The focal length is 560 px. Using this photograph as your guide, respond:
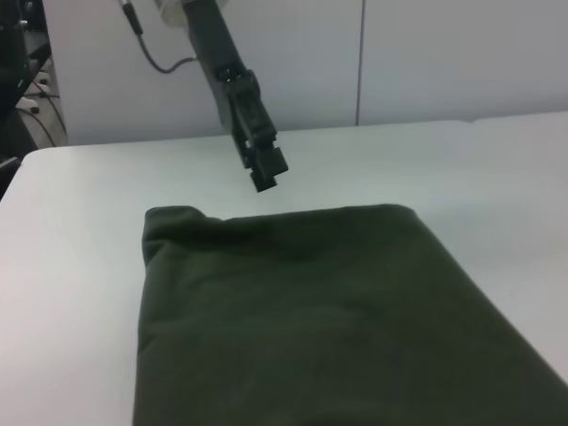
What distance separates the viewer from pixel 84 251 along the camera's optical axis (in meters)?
0.491

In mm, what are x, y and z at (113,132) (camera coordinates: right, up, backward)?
(-235, 111, -786)

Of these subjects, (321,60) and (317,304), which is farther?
(321,60)

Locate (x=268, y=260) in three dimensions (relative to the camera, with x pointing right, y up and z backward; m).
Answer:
(-0.013, -0.038, -0.446)

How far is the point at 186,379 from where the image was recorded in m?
0.322

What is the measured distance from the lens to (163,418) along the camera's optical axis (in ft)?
0.972

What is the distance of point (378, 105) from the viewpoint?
851 mm

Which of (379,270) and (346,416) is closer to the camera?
(346,416)

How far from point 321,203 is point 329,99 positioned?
0.301 meters

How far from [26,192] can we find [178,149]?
19.7 centimetres

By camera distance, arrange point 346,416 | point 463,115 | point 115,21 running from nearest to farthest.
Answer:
point 346,416 < point 115,21 < point 463,115

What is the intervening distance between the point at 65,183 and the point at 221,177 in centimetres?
17.1

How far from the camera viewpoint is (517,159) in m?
0.689

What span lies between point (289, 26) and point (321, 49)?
0.180ft

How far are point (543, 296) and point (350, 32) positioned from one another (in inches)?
19.90

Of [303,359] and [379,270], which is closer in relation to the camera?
[303,359]

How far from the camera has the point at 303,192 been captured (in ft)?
1.990

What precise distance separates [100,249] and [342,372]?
26.0cm

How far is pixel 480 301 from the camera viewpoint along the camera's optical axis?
397mm

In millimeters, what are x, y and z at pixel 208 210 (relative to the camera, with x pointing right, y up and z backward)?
(-76, 3, -566)

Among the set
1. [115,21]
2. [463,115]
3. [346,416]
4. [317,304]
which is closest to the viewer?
[346,416]

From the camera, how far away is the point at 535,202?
0.573 m

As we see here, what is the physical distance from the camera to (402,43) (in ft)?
2.691
